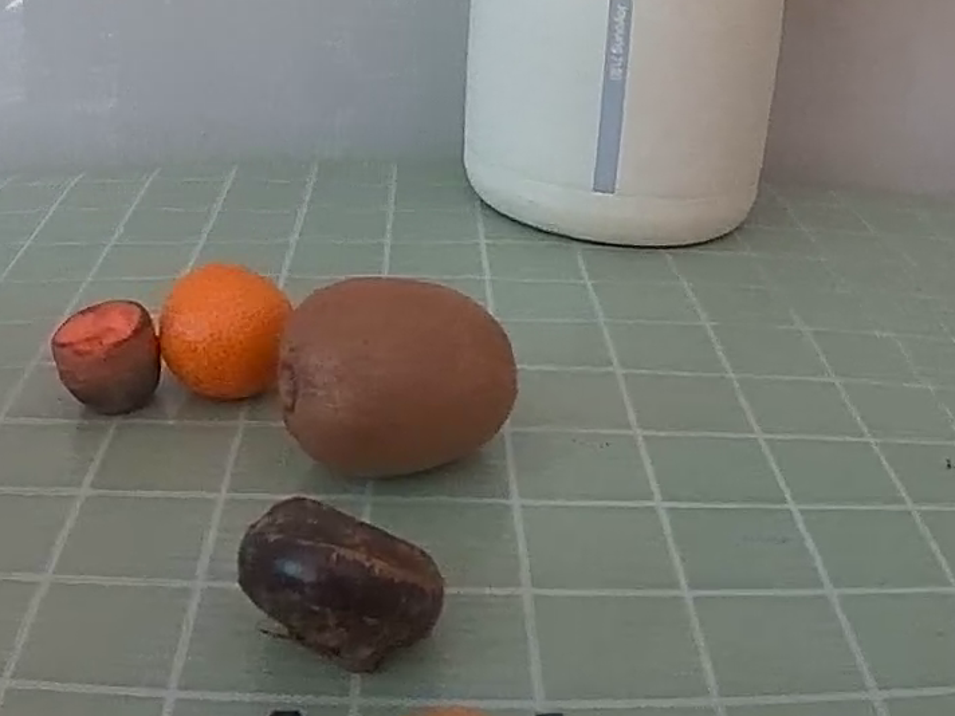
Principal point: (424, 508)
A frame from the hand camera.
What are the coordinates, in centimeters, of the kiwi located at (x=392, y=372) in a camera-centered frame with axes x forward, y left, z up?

(23.2, 0.6, 2.9)

